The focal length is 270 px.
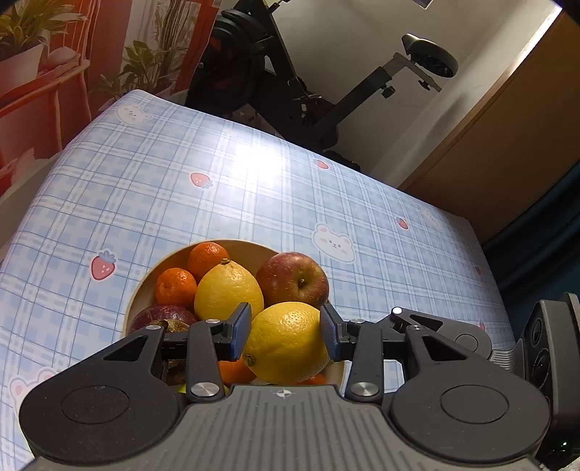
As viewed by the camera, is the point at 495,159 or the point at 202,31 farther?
the point at 202,31

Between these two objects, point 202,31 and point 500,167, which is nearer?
point 500,167

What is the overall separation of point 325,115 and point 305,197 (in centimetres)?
71.9

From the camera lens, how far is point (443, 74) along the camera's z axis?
0.661 m

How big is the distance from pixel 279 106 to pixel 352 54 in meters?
0.438

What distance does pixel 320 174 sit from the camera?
43.2cm

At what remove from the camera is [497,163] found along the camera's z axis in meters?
0.529

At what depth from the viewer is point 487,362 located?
6.2 cm

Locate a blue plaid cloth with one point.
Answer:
[254, 188]

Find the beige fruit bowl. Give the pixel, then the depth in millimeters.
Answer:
(250, 248), 264 millimeters

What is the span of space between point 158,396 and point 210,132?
0.392 meters

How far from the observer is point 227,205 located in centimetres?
31.3

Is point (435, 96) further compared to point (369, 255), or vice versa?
point (435, 96)

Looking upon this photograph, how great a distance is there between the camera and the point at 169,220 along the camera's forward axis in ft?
0.879

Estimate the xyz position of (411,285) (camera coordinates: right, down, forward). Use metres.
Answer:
(0.193, 0.058, 0.383)

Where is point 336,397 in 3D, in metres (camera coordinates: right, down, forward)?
(0.013, 0.038, 0.060)

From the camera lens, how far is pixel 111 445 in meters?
0.037

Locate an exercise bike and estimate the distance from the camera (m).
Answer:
(290,83), 0.741 m

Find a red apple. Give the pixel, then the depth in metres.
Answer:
[293, 277], 0.224 metres

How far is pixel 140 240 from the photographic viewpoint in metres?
0.240

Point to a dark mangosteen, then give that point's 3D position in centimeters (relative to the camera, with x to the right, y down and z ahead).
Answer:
[160, 317], at (-8.1, 4.5, 15.9)

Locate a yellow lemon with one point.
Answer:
(286, 342)

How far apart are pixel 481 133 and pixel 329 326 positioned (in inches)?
26.83
